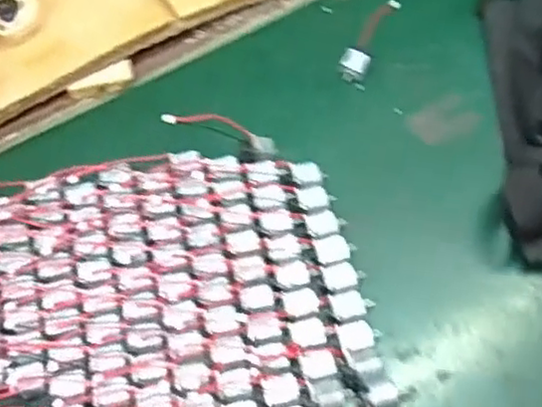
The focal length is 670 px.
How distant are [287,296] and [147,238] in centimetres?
10.0

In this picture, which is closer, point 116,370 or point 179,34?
point 116,370

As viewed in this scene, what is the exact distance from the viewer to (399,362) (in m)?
0.405

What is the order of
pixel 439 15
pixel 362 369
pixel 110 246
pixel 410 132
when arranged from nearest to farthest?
pixel 362 369 → pixel 110 246 → pixel 410 132 → pixel 439 15

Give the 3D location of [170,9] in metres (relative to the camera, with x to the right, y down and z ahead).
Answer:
(-0.077, -0.149, 0.515)

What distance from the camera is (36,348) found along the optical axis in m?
0.410

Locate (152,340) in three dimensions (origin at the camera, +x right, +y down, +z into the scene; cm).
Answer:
(-7.0, 8.2, 40.7)

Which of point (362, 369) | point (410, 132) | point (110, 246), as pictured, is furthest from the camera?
point (410, 132)

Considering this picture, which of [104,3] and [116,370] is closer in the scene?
[116,370]

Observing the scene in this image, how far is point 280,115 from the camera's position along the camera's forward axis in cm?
50.8

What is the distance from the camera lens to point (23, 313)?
42.1 cm

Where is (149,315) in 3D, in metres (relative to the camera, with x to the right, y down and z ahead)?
(-0.074, 0.069, 0.415)

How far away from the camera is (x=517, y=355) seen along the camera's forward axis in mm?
402

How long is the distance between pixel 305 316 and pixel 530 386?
0.466 ft

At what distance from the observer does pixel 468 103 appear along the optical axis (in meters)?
0.488

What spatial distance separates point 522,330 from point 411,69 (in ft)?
0.706

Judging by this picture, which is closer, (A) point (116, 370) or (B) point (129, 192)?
(A) point (116, 370)

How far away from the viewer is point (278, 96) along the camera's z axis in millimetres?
515

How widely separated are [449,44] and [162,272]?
28.5cm

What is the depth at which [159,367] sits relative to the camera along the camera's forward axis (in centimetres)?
40.0

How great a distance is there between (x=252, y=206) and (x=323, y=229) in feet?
0.167

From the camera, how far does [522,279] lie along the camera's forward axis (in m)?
0.428

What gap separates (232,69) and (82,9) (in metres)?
0.122
